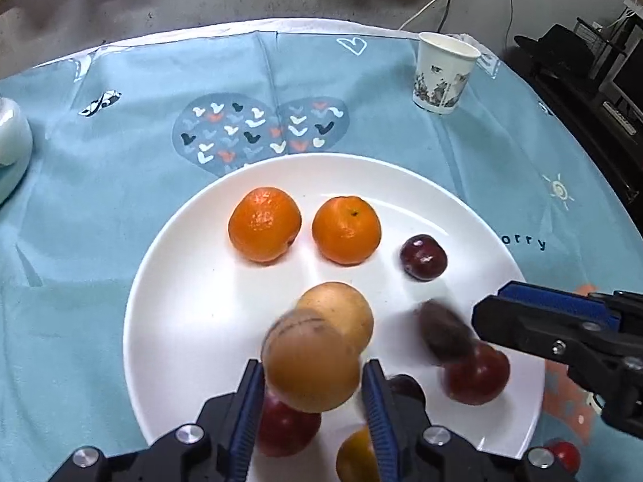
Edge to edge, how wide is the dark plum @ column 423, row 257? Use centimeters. roughly 3.3 cm
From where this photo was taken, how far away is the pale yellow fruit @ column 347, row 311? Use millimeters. roughly 184 mm
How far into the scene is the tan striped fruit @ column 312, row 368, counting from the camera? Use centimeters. roughly 11.6 cm
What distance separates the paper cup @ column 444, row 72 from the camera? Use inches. roughly 12.1 in
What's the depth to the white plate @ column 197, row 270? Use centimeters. roughly 21.1 cm
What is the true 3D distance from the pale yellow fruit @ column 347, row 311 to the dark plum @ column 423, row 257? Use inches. roughly 2.9 in
